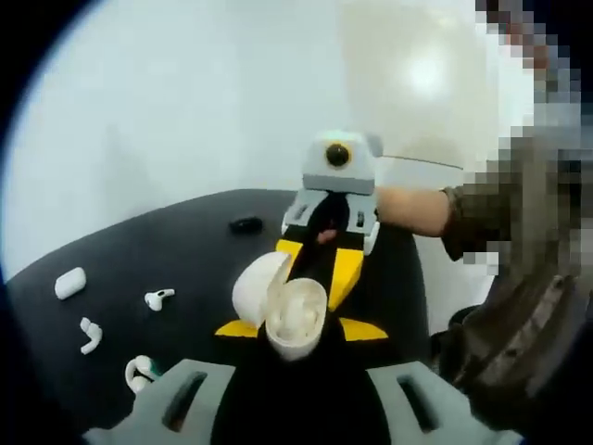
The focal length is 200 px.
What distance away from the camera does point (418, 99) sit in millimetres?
467

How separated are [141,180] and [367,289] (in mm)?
664

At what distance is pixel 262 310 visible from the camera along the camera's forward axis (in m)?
0.086

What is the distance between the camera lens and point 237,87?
26.91 inches

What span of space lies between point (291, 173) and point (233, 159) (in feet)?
0.924

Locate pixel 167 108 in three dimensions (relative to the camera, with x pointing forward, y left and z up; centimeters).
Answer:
(45.5, 46.0, 40.5)

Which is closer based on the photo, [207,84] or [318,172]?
[318,172]

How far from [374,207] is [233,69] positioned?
35.52 inches

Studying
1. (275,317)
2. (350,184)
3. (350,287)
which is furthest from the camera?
(350,184)

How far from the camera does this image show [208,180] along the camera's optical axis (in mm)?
706

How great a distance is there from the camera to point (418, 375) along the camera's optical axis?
45mm

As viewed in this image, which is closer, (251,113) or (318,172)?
(318,172)

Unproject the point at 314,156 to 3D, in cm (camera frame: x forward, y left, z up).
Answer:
(18.7, -1.2, 7.2)

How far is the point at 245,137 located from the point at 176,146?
1.017 feet

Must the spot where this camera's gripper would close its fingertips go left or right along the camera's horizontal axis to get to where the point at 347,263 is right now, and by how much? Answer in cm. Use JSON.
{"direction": "right", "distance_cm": 3.5}

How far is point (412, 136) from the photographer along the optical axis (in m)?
0.529

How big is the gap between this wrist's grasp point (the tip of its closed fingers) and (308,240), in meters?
0.060

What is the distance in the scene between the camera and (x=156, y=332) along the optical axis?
101 mm

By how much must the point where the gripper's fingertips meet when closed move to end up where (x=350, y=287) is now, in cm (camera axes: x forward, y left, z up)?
(0.7, -3.7, 0.8)

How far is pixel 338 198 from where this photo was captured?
20.7 centimetres

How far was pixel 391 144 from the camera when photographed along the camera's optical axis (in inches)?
22.36

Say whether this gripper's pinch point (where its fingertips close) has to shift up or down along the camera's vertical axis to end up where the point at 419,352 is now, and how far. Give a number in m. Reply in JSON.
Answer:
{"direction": "down", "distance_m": 0.032}

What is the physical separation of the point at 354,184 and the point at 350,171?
0.014 meters

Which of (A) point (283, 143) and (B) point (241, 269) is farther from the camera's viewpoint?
(A) point (283, 143)

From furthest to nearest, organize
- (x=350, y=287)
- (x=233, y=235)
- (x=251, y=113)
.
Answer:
(x=251, y=113)
(x=233, y=235)
(x=350, y=287)

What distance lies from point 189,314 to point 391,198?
301 millimetres

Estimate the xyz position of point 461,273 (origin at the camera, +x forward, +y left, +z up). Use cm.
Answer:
(55.6, -61.3, -17.7)
